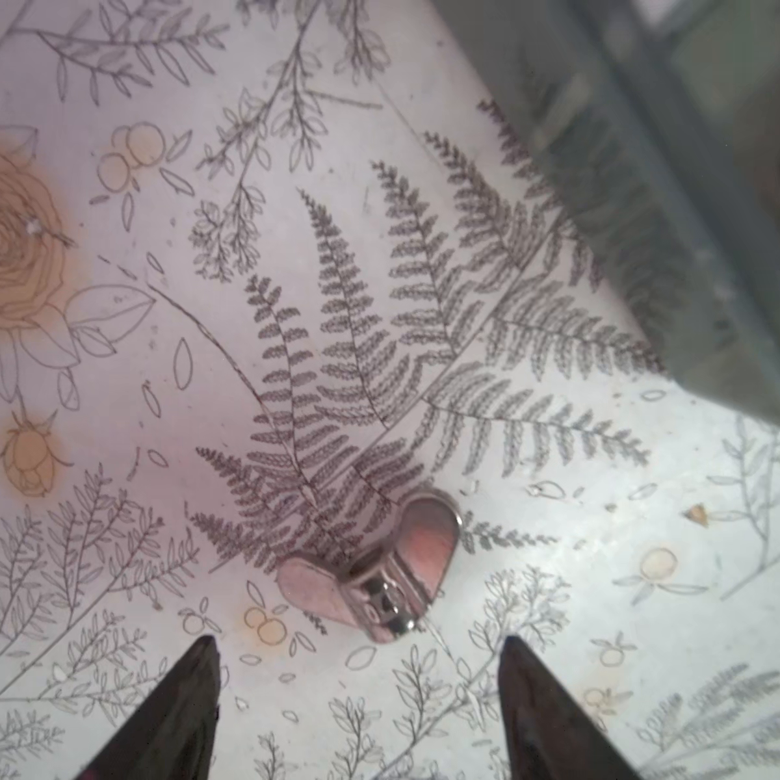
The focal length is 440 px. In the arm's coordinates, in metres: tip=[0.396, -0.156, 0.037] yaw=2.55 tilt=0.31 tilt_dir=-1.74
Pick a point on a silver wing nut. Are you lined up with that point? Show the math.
Silver wing nut: pixel (377, 580)
Where the gripper would land: (368, 604)
Offset right in the picture ≈ 0.003 m
Offset up in the picture ≈ 0.007 m
Picture right, in the arm's axes = (cos(yaw), sin(yaw)) = (cos(2.55), sin(2.55)) = (-0.830, 0.558)
Picture up, in the arm's axes = (-sin(yaw), cos(yaw)) = (-0.558, -0.830)
Move = offset right × picture right + offset up × picture up = 0.003 × (-0.830, 0.558) + 0.007 × (-0.558, -0.830) = (-0.006, -0.004) m
Goal = tip + move = (0.396, -0.156) + (-0.006, -0.004) = (0.390, -0.160) m
Distance to move = √((-0.006)² + (-0.004)²) = 0.007 m
Lined up (within 0.02 m)? 0.007 < 0.02, so yes
